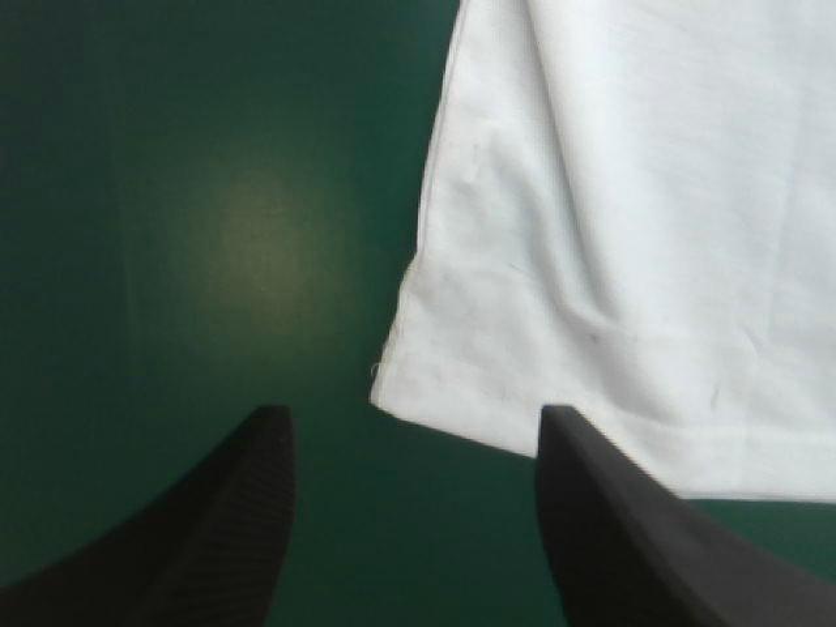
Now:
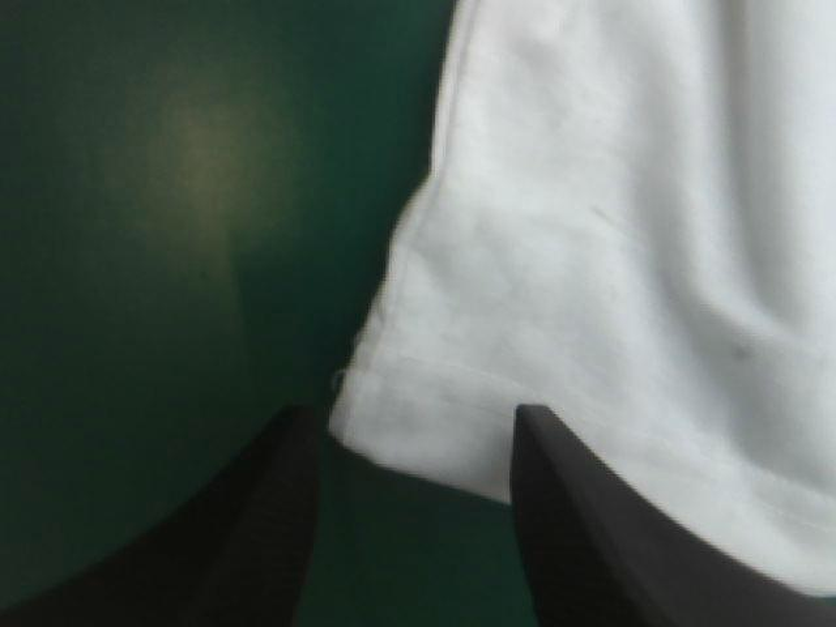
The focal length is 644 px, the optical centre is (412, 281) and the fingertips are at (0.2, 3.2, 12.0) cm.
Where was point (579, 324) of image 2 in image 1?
[508, 330]
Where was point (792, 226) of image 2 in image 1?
[607, 266]
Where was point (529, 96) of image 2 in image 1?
[464, 209]
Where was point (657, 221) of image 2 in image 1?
[542, 268]
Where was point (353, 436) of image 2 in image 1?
[383, 402]
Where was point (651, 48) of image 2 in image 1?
[523, 182]
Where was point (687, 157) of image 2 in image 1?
[551, 234]
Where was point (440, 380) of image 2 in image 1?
[432, 366]
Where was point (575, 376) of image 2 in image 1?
[509, 361]
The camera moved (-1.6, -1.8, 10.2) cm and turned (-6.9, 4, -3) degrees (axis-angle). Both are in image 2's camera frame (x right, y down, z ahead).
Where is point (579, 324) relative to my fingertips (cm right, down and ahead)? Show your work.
Same point in image 1: (508, 330)
Lens distortion: small
With the camera's turn undone = (508, 330) rotated by (6.9, -4, 3) degrees = (462, 256)
Shift in x = 462 − 579 = -117 px
Pixels from centre = 462 − 412 = 50 px
Depth = (focal length × move right − pixels from centre × move ahead) / shift = (644 × (-1.6) − 50 × 10.2) / (-117) = (-1030.4 − 510) / (-117) = -1540.4 / (-117) = 13.2 cm
Right of the camera = (x − centre x) × depth / focal length = (579 − 412) × 13.2 / 644 = 3.4 cm
Down from the camera = (y − centre y) × depth / focal length = (324 − 281) × 13.2 / 644 = 0.9 cm
From the fingertips = (right, down, depth) − fingertips = (3.4, 0.9, 13.2) − (0.2, 3.2, 12.0) = (3.2, -2.3, 1.2) cm
Between the fingers? no
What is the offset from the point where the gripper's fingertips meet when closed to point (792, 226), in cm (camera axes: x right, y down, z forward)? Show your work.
Same point in image 1: (607, 266)
Lens distortion: small
With the camera's turn undone = (607, 266) rotated by (6.9, -4, 3) degrees = (563, 198)
Shift in x = 563 − 792 = -229 px
Pixels from centre = 563 − 412 = 151 px
Depth = (focal length × move right − pixels from centre × move ahead) / shift = (644 × (-1.6) − 151 × 10.2) / (-229) = (-1030.4 − 1540.2) / (-229) = -2570.6 / (-229) = 11.2 cm
Right of the camera = (x − centre x) × depth / focal length = (792 − 412) × 11.2 / 644 = 6.6 cm
Down from the camera = (y − centre y) × depth / focal length = (226 − 281) × 11.2 / 644 = -1.0 cm
From the fingertips = (right, down, depth) − fingertips = (6.6, -1.0, 11.2) − (0.2, 3.2, 12.0) = (6.4, -4.2, -0.8) cm
Between the fingers? no
